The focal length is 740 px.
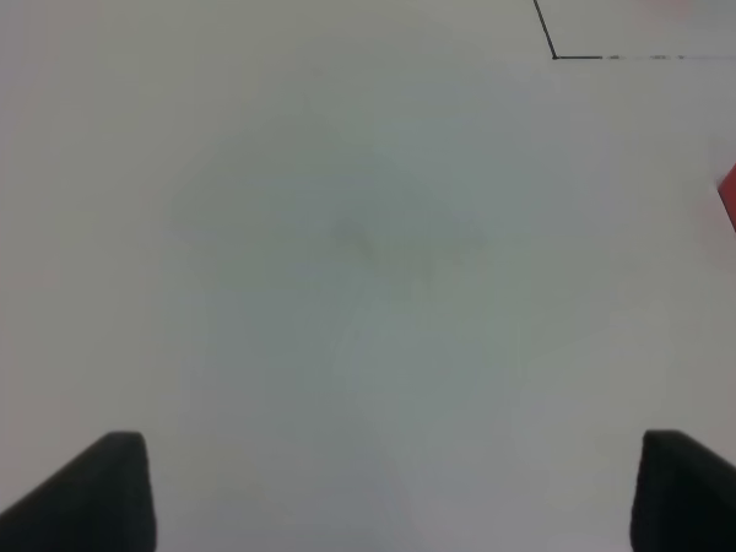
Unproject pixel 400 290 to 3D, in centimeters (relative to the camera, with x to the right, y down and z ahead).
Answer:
(1.8, 0.8, 40.9)

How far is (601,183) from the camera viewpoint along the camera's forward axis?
0.458 m

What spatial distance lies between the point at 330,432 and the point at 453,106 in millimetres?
237

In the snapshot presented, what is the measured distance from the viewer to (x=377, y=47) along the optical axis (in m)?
0.515

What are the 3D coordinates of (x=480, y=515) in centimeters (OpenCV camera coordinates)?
(5.1, 11.0, 34.5)

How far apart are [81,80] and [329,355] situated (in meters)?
0.254

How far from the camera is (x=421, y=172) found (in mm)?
456

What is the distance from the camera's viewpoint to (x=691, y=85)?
51.0 cm

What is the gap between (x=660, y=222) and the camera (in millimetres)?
444

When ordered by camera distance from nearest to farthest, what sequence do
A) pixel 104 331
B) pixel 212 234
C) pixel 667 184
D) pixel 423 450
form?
1. pixel 423 450
2. pixel 104 331
3. pixel 212 234
4. pixel 667 184

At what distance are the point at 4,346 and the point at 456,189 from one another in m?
0.261

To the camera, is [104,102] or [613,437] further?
[104,102]

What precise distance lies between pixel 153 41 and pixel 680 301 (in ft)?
1.222

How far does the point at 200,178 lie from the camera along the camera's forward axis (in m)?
0.445

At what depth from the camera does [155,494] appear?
340 millimetres

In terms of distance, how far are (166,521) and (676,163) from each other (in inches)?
14.23

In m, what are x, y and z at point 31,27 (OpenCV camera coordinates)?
(-0.227, -0.168, 0.508)

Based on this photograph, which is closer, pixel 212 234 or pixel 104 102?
pixel 212 234

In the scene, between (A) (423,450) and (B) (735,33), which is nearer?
(A) (423,450)

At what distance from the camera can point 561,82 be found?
0.505 meters

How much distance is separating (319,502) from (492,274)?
0.517 feet

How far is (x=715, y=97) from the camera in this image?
50.5 cm

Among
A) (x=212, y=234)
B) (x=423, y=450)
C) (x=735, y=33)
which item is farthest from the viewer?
(x=735, y=33)
